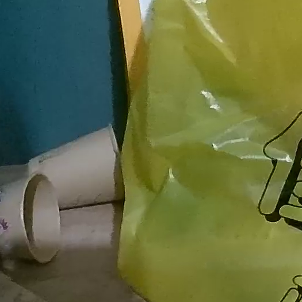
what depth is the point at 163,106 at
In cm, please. 19.0cm.
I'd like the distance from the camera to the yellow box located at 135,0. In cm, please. 26.3cm.
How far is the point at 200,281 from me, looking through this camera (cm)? 19.6cm.
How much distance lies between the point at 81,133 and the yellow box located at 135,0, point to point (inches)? 6.8in.
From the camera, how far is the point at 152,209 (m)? 0.224m.
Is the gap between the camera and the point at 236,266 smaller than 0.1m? Nope.
